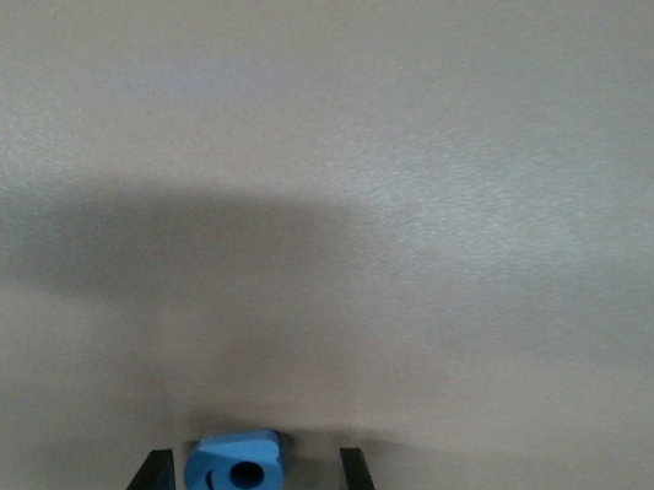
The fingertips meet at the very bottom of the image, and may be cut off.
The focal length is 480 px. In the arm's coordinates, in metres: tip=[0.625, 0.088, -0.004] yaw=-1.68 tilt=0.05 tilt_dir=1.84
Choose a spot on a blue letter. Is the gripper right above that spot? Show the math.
Blue letter: at (241, 474)
Spot straight below the gripper: (256, 469)
Error right in the picture ≈ -0.005 m
Error up in the picture ≈ 0.000 m
Picture right, in the arm's axes = (cos(yaw), sin(yaw)) = (cos(-1.68), sin(-1.68)) = (-0.109, -0.994)
Picture up, in the arm's axes = (-sin(yaw), cos(yaw)) = (0.994, -0.109)
Move = error right × picture right + error up × picture up = -0.005 × (-0.109, -0.994) + 0.000 × (0.994, -0.109) = (0.001, 0.005) m
Goal = tip + move = (0.625, 0.088) + (0.001, 0.005) = (0.626, 0.093) m
Length of the move = √(0.001² + 0.005²) = 0.005 m
Lined up (within 0.02 m)? 0.005 < 0.02, so yes
